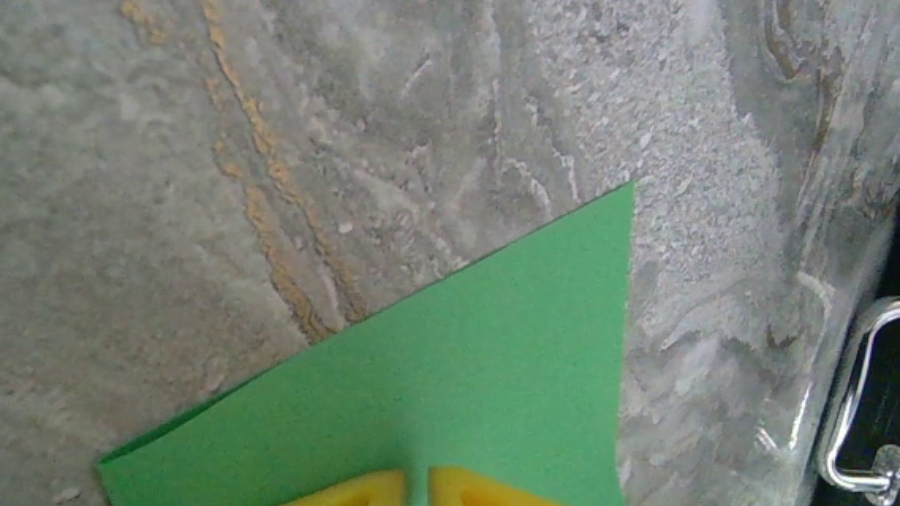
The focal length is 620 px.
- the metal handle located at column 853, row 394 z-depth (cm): 29.6
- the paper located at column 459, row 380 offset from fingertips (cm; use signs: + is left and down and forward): -0.8, -1.4, +1.1
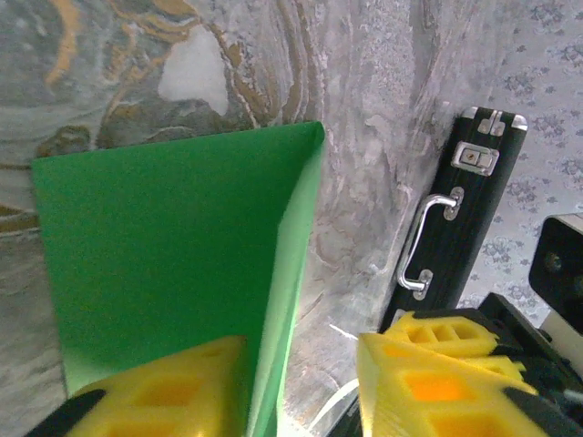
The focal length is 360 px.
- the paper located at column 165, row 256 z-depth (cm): 8.8
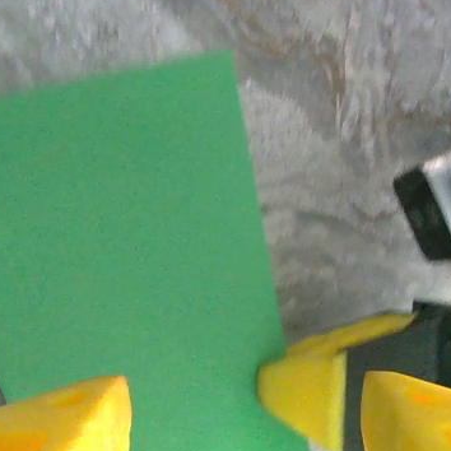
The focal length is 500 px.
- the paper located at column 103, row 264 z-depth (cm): 17.7
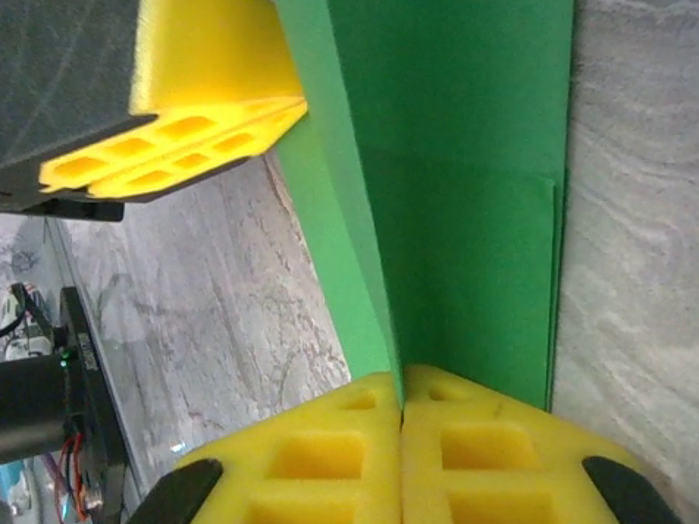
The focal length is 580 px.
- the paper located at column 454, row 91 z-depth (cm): 8.3
